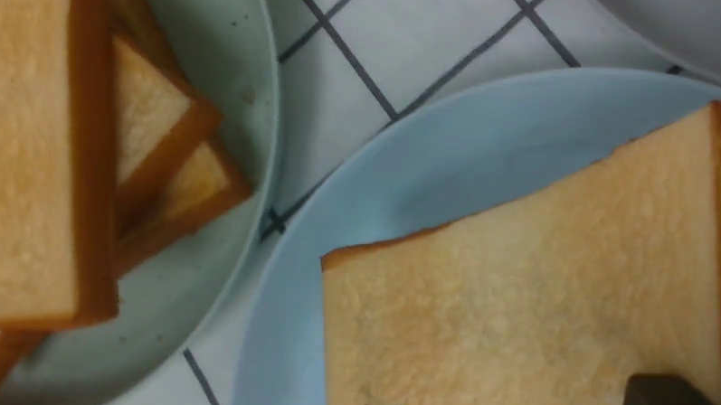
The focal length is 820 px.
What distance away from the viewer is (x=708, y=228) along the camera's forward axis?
0.110 meters

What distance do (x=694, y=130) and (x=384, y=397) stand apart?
92mm

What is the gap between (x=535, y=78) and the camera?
0.217 metres

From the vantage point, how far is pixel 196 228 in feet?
0.841

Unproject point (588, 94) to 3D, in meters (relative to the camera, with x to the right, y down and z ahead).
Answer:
(0.061, -0.029, 0.216)

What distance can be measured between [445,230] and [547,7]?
100 millimetres

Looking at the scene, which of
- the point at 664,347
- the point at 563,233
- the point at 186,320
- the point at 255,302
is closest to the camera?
the point at 664,347

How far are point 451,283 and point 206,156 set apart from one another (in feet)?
0.353

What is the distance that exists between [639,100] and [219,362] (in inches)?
5.76

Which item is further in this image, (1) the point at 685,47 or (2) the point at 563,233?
(1) the point at 685,47

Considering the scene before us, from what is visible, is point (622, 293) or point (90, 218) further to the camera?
point (90, 218)

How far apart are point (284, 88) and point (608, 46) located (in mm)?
99

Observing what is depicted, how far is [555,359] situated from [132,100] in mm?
148

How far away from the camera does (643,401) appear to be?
10.4cm

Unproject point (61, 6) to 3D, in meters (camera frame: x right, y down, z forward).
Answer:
(-0.078, -0.051, 0.220)

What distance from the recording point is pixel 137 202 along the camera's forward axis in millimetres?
239

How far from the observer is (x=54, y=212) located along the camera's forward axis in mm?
213

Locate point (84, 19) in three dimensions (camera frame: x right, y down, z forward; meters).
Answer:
(-0.074, -0.049, 0.224)

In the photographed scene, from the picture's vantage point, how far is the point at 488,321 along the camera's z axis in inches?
5.88

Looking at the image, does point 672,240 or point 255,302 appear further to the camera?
point 255,302

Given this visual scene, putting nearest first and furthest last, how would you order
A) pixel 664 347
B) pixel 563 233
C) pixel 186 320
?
1. pixel 664 347
2. pixel 563 233
3. pixel 186 320

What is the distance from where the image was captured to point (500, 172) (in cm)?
23.1

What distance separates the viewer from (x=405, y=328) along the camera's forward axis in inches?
6.80
